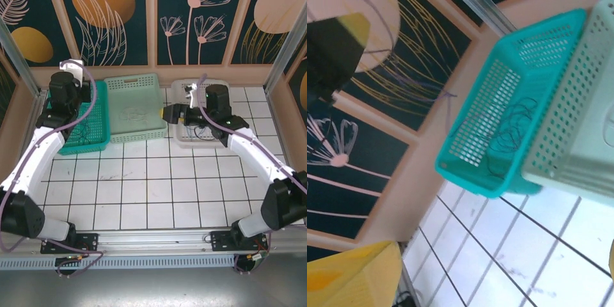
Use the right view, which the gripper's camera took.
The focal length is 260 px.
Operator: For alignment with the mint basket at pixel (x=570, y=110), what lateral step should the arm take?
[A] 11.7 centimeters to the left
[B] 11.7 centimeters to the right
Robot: B
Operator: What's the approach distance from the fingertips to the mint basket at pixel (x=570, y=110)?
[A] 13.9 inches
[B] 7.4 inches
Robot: A
